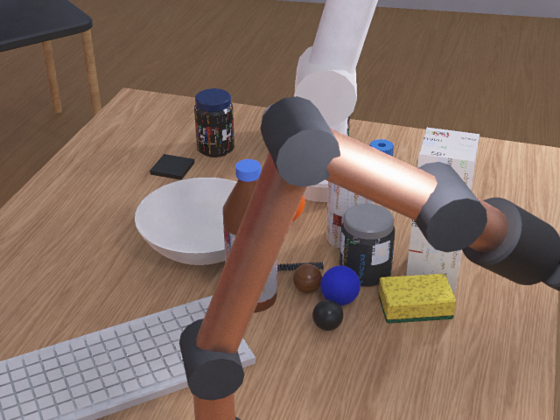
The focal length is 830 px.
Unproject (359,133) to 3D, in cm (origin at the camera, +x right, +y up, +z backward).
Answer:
(14.1, 13.7, -149.0)

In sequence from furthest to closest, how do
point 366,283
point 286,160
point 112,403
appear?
1. point 366,283
2. point 112,403
3. point 286,160

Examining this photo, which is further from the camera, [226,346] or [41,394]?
[41,394]

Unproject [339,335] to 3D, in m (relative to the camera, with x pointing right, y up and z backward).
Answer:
(0.076, -0.160, -1.061)

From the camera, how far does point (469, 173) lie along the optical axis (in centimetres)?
102.2

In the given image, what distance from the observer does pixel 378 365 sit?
1.017 metres

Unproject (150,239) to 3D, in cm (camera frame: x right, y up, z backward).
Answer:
(-18.3, -4.2, -118.4)

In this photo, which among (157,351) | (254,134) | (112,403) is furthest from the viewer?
(254,134)

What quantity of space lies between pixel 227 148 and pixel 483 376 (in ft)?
2.014

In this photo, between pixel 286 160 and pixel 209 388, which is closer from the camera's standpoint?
pixel 286 160

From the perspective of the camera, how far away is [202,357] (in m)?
0.786

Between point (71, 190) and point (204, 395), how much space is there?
2.080 feet

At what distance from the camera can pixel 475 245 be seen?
2.432 feet

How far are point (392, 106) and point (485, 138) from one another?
4.911 ft

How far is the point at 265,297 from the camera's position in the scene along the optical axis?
3.572 ft

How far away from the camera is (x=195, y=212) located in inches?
49.64

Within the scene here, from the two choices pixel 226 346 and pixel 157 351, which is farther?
pixel 157 351

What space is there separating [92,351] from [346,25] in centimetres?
55.6

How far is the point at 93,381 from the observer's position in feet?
3.193

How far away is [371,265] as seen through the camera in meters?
1.111

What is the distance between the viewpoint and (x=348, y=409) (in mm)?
960

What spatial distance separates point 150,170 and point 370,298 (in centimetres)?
46.0

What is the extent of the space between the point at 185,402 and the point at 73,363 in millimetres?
148
